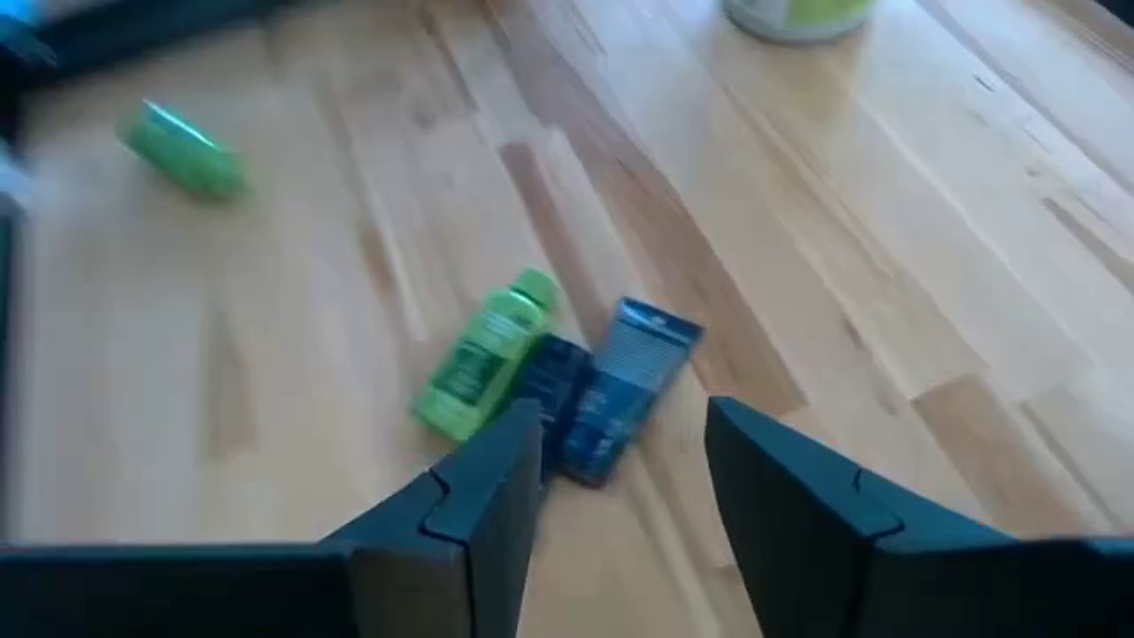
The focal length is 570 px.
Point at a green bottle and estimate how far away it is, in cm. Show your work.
Position in the image: (454, 406)
Opposite edges: (439, 429), (545, 274)
Apparent span = sqrt((545 - 439)**2 + (429 - 274)**2) = 188 px
Physical span ~ 9.6 cm
Depth = focal length * physical span / apparent span = 570 * 9.6 / 188 = 29.1 cm
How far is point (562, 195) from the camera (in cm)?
35.1
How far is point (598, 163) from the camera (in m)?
0.360
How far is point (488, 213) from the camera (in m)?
0.352
